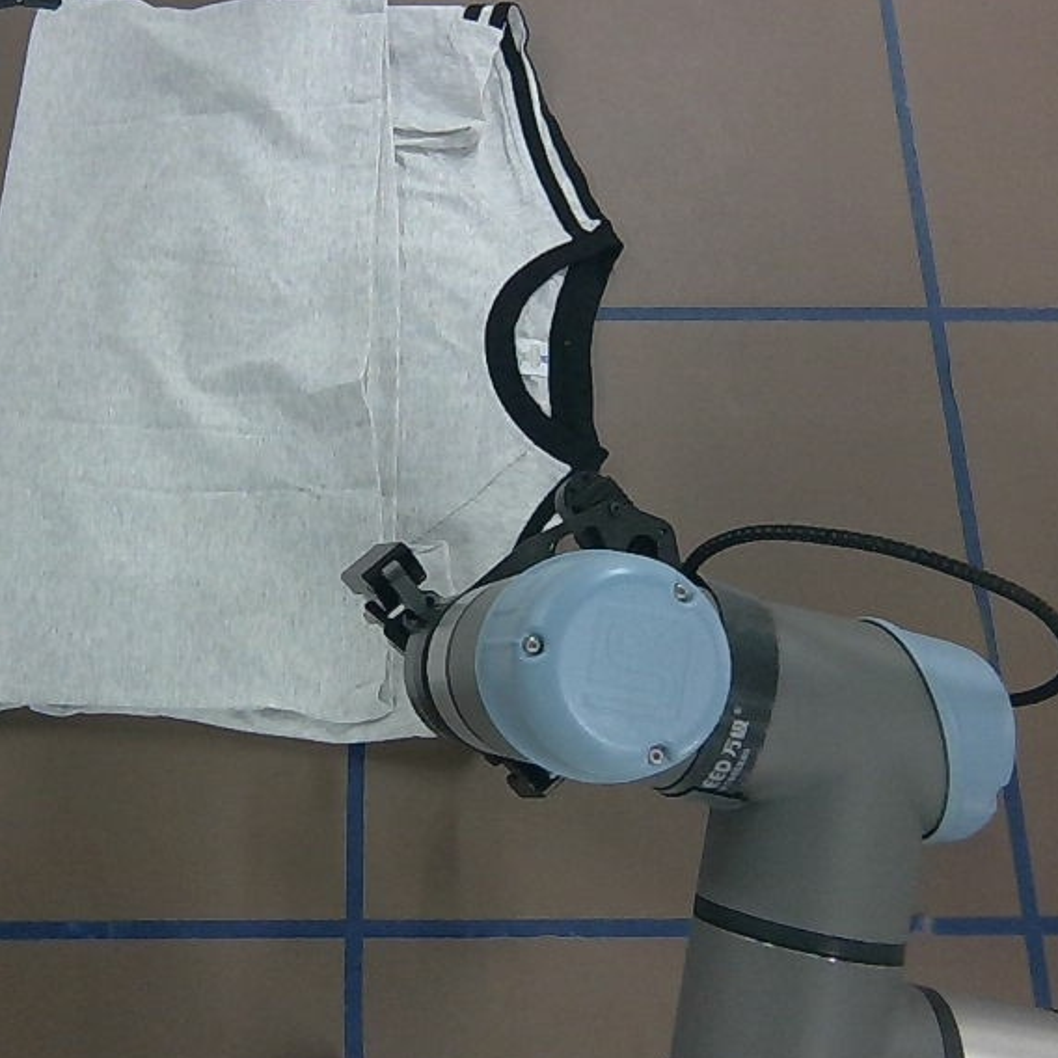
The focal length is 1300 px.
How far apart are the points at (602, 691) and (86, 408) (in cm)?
53.6
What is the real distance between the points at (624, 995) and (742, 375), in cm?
40.6
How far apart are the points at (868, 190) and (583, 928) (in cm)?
55.3
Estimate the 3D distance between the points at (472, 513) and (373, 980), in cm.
28.9
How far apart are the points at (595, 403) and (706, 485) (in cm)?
9.1
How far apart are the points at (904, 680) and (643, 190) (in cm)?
55.0
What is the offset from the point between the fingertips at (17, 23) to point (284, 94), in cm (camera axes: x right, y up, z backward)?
15.4, -0.5, -13.4
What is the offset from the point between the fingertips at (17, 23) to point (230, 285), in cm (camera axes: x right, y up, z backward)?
12.0, -14.9, -9.4
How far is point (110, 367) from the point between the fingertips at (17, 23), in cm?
22.3
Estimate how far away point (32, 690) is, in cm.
78.9
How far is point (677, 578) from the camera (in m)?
0.430
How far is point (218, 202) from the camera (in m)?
0.925
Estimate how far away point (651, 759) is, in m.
0.418
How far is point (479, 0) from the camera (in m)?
0.970
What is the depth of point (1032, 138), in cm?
95.4
